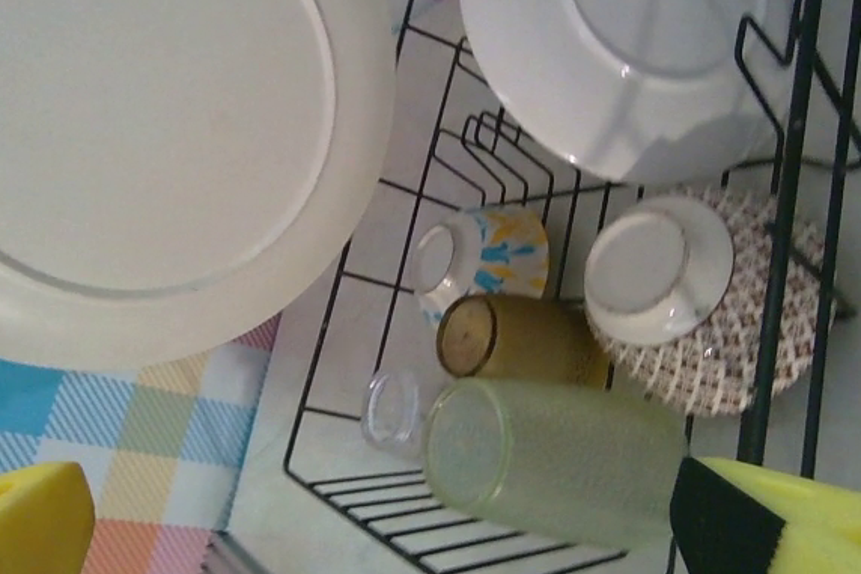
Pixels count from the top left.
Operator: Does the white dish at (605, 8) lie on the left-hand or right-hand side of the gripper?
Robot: Right.
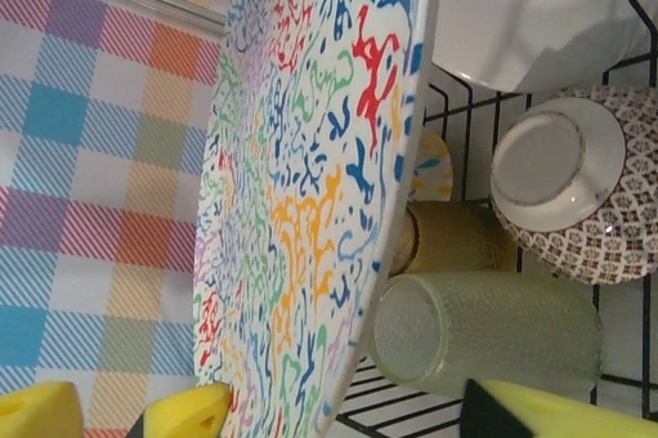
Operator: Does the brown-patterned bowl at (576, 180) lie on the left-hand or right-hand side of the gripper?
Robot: Right.
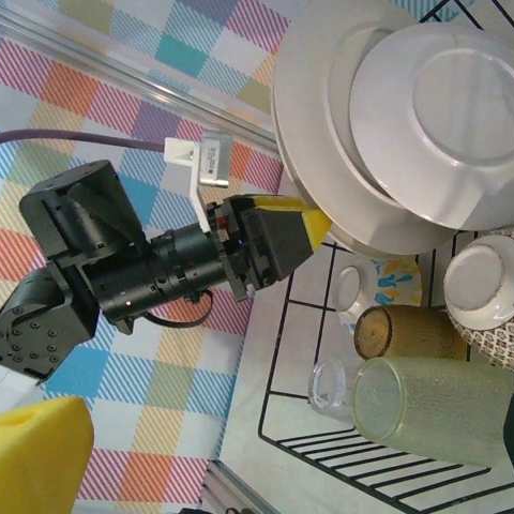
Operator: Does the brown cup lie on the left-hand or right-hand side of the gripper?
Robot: Right.
